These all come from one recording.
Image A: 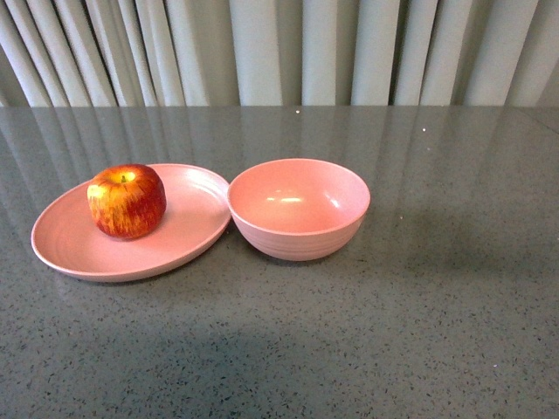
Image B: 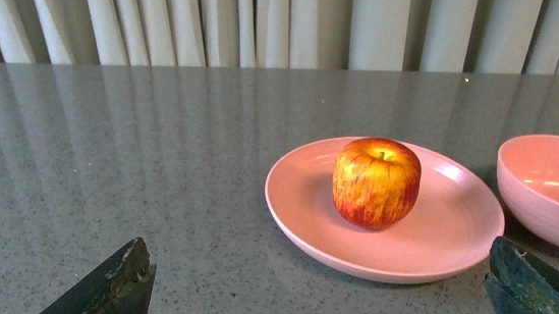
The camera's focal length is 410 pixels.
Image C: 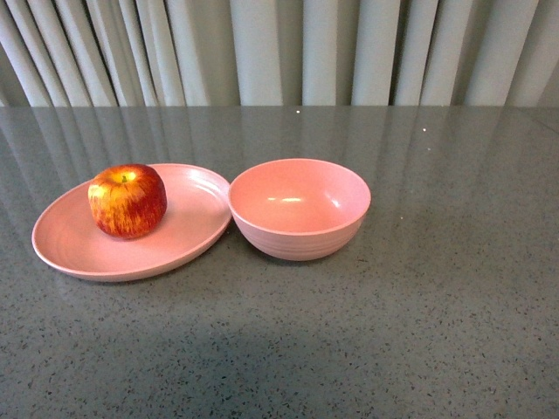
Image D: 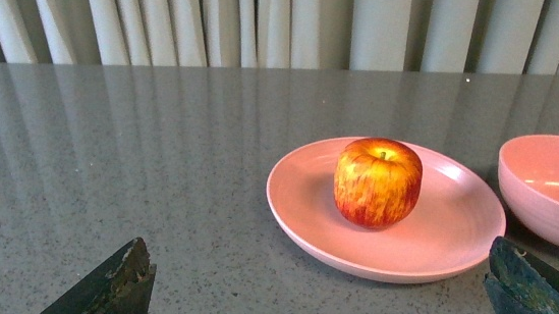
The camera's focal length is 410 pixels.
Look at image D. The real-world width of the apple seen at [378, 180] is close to 6.5 centimetres.
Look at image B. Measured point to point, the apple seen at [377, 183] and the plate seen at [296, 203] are 8.5 centimetres apart.
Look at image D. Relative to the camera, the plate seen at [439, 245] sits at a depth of 32.0 centimetres.
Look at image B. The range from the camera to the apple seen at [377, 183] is 29.9 centimetres.
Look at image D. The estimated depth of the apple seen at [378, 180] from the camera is 29.9 centimetres.
